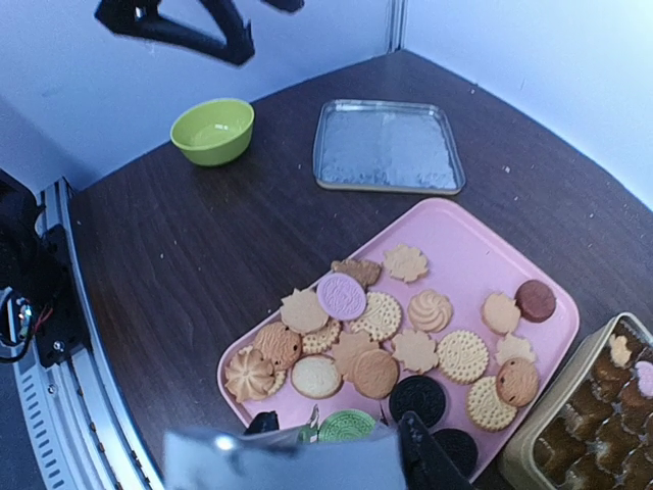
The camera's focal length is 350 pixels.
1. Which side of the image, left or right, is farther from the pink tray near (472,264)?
Left.
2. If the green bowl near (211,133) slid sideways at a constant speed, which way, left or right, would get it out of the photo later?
Right.
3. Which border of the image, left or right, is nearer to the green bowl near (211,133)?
Left.
